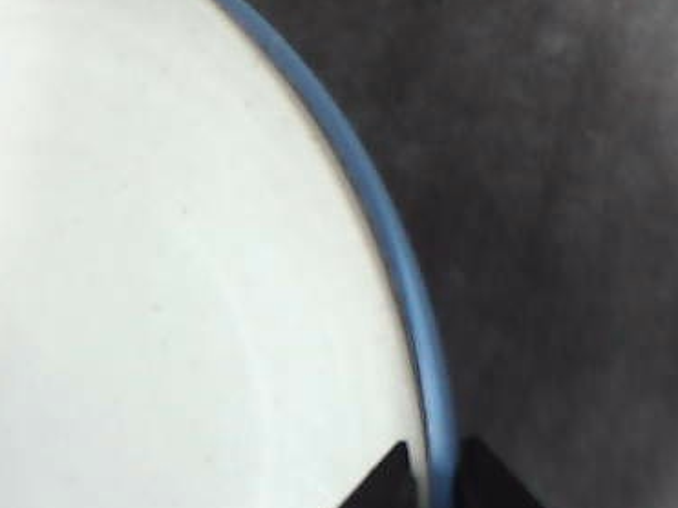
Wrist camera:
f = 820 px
sensor-to-white plate at (x=92, y=309) distance - 17 cm.
closer to viewer the point at (x=437, y=404) vs the point at (x=46, y=291) - The point at (x=437, y=404).
the point at (x=223, y=203) camera range - 16 cm.
the point at (x=229, y=397) depth estimate - 16 cm.
camera-nearest of the point at (x=33, y=503) and the point at (x=286, y=136) - The point at (x=286, y=136).
